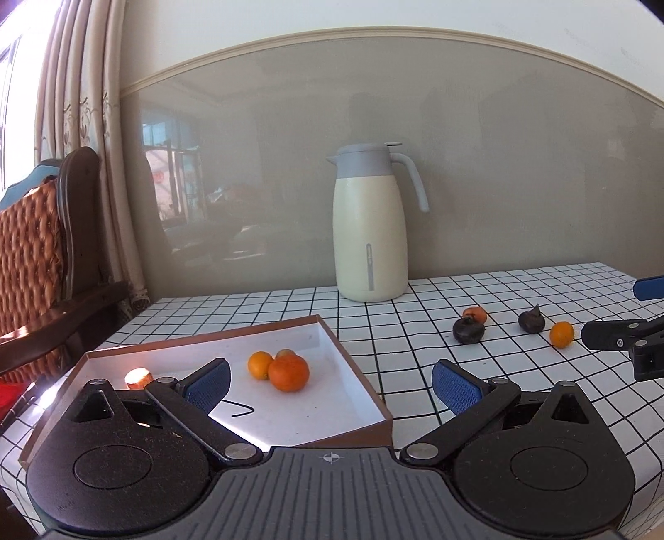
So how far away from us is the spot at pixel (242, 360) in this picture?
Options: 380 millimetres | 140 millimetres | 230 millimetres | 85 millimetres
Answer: 380 millimetres
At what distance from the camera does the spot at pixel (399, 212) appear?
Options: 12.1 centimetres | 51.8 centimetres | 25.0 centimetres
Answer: 51.8 centimetres
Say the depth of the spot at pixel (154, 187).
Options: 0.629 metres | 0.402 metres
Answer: 0.629 metres
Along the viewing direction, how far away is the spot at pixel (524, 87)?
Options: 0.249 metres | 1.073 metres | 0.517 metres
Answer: 0.517 metres
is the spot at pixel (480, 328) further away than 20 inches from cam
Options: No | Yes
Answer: No
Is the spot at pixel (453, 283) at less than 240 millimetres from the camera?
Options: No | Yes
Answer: No
